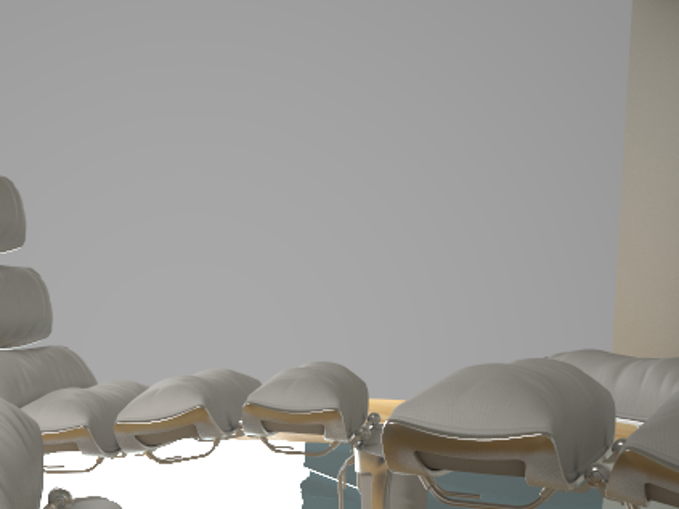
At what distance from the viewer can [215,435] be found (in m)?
1.82

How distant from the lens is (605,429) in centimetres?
142

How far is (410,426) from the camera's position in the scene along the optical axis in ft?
3.39

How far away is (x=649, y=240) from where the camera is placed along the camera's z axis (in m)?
8.66

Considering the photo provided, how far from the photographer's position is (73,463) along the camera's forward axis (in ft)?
13.1

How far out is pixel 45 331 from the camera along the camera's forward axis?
90.6 inches

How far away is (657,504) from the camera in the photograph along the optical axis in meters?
3.95

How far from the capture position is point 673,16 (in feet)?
28.7

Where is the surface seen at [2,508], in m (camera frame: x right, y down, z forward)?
(-0.17, 0.13, 0.69)

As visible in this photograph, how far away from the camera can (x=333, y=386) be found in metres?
1.83
